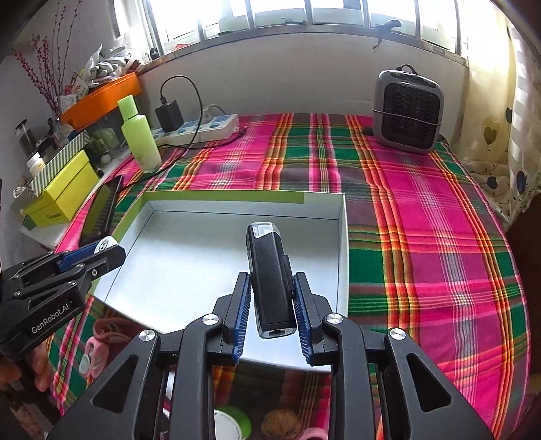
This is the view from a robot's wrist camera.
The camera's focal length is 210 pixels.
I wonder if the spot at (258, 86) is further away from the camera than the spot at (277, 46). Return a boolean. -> True
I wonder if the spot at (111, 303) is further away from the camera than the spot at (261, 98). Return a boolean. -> False
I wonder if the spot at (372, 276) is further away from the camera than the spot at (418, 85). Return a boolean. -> False
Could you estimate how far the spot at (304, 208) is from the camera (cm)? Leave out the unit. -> 20.4
